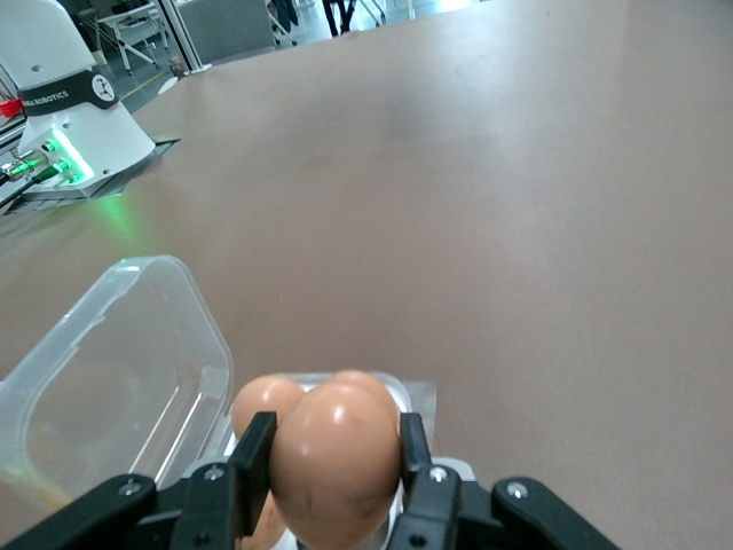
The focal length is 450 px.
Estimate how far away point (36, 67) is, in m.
0.588
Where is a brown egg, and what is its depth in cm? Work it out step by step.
Position in the image: (270, 392)
Edge pixels: (231, 413), (301, 388)
Span in pixels = √((301 − 231)² + (413 − 388)²) = 74 px
Real span ≈ 3.6 cm
Distance = focal length × real span / span in pixels = 450 × 3.6 / 74 = 21.9 cm
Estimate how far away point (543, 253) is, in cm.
34.0
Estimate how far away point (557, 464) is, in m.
0.218
